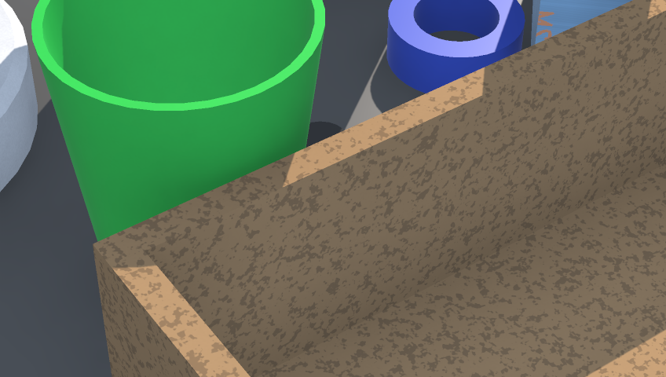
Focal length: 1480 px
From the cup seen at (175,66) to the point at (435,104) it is 89 millimeters.
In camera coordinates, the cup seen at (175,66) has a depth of 463 millimeters.
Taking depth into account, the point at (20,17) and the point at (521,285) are 233 millimeters apart.
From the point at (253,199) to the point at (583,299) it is 128 millimeters.
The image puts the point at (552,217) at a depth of 490 millimeters.
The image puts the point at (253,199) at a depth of 395 millimeters.
